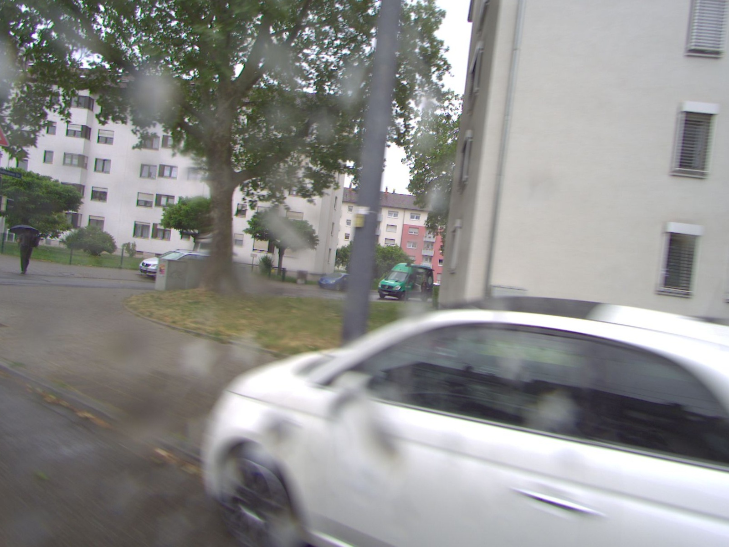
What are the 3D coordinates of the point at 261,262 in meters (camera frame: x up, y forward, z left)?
(0.93, 41.08, 9.23)

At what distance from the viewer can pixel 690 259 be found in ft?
32.9

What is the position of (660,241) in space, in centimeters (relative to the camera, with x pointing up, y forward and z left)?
(70, 1000, -680)

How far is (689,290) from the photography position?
997 cm

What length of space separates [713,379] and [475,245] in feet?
29.9

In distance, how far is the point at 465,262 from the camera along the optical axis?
37.5 feet

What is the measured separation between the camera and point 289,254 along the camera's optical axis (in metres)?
44.0

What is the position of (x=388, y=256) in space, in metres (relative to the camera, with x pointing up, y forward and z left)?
(2.37, 64.50, -3.48)

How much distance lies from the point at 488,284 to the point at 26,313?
9327 mm

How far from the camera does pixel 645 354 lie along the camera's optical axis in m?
1.64

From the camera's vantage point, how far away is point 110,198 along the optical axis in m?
45.8

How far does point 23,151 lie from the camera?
10645mm

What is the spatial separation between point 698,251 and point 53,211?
33533mm

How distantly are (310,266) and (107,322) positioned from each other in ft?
115

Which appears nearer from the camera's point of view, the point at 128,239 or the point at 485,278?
the point at 485,278

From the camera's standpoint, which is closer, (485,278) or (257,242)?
(485,278)

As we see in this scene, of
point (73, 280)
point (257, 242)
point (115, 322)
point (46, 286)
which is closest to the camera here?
point (115, 322)

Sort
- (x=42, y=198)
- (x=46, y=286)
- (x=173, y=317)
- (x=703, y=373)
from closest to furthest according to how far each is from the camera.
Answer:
(x=703, y=373) → (x=173, y=317) → (x=46, y=286) → (x=42, y=198)

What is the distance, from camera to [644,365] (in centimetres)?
164

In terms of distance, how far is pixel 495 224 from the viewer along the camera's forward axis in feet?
33.8

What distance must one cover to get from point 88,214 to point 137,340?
45779mm

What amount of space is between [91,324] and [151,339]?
5.50 ft

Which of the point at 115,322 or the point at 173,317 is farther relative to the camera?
the point at 173,317
